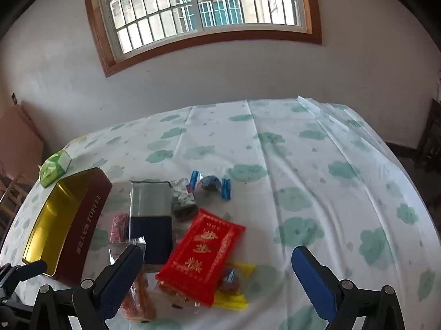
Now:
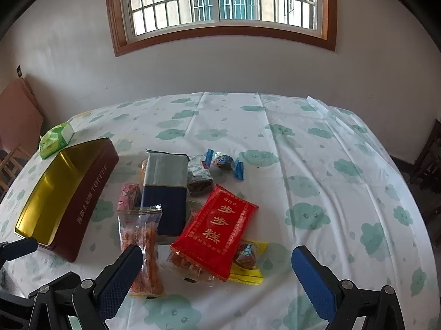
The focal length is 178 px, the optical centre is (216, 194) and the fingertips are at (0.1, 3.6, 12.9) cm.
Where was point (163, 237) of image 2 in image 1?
[150, 265]
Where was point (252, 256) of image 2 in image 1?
[236, 282]
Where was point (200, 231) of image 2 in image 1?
[182, 261]
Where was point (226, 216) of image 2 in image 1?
[209, 242]
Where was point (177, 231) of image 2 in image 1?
[163, 260]
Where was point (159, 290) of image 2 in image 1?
[152, 314]
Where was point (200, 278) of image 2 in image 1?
[186, 304]
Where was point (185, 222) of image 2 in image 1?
[171, 250]
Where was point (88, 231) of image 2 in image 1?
[88, 260]
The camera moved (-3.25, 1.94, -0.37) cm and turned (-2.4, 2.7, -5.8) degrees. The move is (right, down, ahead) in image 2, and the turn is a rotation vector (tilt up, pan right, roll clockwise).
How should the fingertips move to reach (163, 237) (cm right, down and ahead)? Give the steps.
Match in image 1: (150, 265)
Lens distortion: too large to triangulate
Estimated depth ≈ 18.5 cm
Right of the camera ≈ -5.8 cm
Down from the camera ≈ 4.7 cm
Offset = (right, down, depth) - fingertips = (-5.8, 4.7, 18.5) - (0.1, 3.6, 12.9) = (-5.9, 1.1, 5.6) cm
Between the fingers? no
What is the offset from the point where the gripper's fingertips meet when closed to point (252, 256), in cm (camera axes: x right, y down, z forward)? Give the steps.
Match in image 1: (236, 282)
Lens distortion: small
Corrected for the turn = (236, 282) rotated by (2.4, -2.7, 5.8) degrees = (219, 274)
Parallax in x = 219 - 252 = -33 px
Pixels from centre = 219 - 216 = 3 px
Depth = (focal length × move right - pixels from centre × move ahead) / parallax = (178 × (-3.25) - 3 × (-0.37)) / (-33) = (-578.5 - (-1.11)) / (-33) = -577.39 / (-33) = 17.5 cm
Right of the camera ≈ 3.8 cm
Down from the camera ≈ 6.5 cm
Offset = (right, down, depth) - fingertips = (3.8, 6.5, 17.5) - (0.1, 3.6, 12.9) = (3.7, 2.9, 4.6) cm
Between the fingers? no
